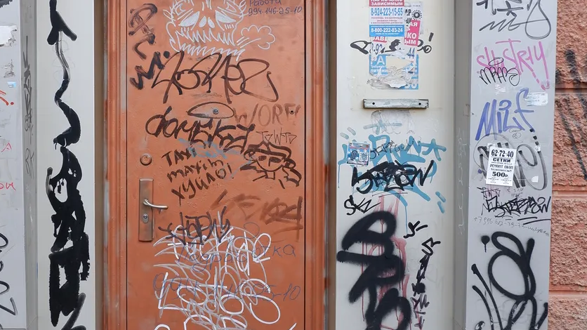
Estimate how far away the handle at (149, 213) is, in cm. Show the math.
Edges: (151, 178), (151, 241)
Physical size: about 27.4 cm
Apparent size = 241 - 178 = 63 px
Focal length: about 820 px
Distance from the camera = focal length * physical size / apparent size = 820 * 27.4 / 63 = 356.6 cm
